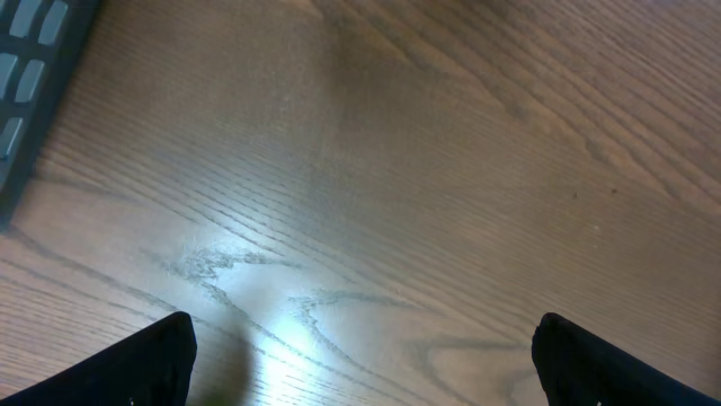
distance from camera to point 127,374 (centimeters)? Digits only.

7.0

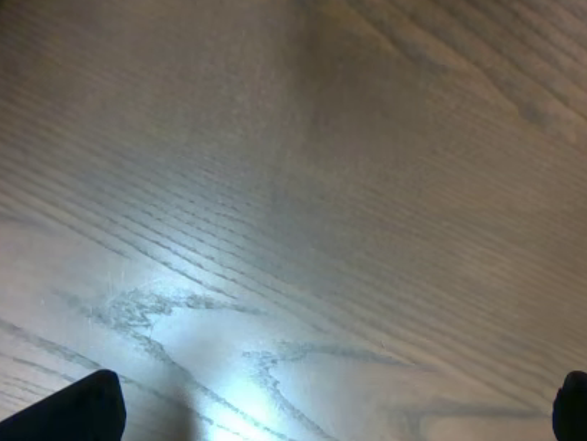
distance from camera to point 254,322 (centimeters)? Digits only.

30.9

